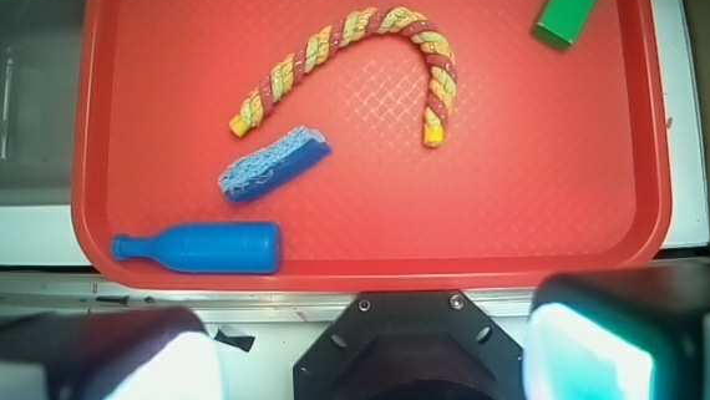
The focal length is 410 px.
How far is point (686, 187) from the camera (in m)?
0.304
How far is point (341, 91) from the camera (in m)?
0.289
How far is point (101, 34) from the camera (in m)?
0.278
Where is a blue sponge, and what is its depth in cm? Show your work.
Location: (274, 162)
Edges: (223, 192), (322, 137)
Span in pixels = sqrt((322 - 223)^2 + (192 - 137)^2) = 113 px
Physical span: about 7.1 cm
Distance = focal length * physical span / span in pixels = 410 * 7.1 / 113 = 25.8 cm
